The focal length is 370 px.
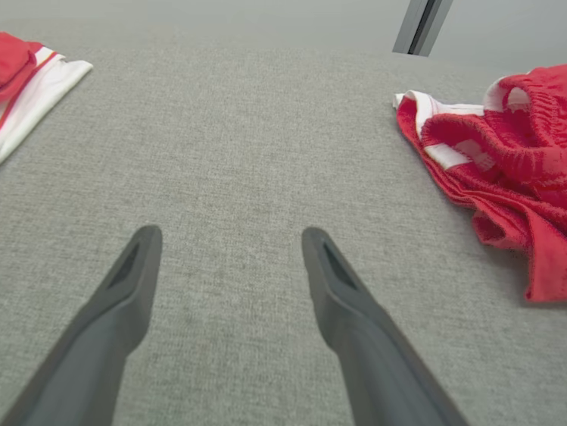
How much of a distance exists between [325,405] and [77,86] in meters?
0.253

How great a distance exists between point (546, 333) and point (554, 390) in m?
0.024

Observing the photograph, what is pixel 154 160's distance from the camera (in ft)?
0.660

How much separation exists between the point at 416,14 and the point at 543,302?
0.652 metres

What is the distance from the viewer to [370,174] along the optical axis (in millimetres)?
217

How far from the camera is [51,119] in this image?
8.52 inches

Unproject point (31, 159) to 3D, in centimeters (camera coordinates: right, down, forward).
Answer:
(-13.7, -2.9, 19.0)

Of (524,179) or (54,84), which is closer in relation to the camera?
(524,179)

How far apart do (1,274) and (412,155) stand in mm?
225

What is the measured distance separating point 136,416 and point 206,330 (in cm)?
3.7

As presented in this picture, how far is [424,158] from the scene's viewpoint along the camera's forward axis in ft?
0.755

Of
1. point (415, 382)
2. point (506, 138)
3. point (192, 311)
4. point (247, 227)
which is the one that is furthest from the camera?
point (506, 138)

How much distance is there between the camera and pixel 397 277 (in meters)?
0.172

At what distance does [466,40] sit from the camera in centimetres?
71.4

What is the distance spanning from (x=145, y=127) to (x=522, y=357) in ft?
0.722

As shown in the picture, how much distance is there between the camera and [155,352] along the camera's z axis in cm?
13.2

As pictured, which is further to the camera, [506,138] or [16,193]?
[506,138]

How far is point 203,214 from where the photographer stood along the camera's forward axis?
179 millimetres

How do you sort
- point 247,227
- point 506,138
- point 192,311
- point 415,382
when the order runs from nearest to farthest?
1. point 415,382
2. point 192,311
3. point 247,227
4. point 506,138

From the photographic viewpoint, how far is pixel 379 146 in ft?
0.787

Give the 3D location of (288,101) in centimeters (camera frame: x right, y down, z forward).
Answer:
(0.4, -8.0, 27.0)

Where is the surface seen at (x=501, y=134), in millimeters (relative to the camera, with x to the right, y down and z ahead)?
(120, -43, 218)

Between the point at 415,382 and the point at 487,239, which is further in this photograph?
the point at 487,239
